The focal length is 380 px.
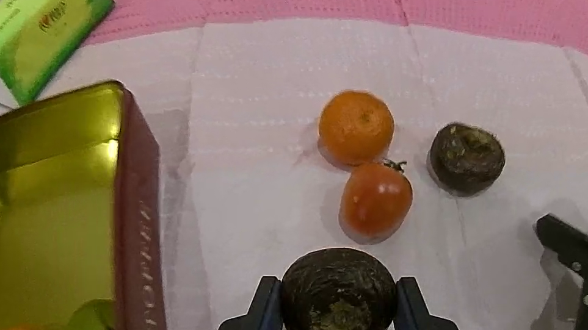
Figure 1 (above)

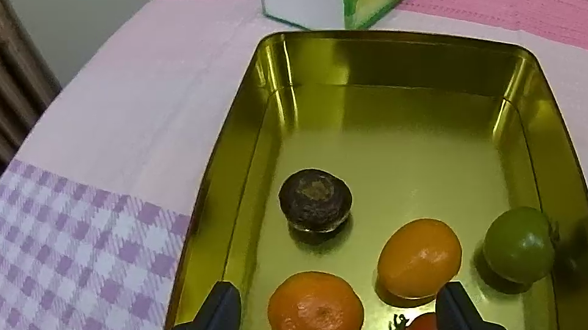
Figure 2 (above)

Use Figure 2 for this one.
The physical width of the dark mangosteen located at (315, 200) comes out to 3.7 cm.
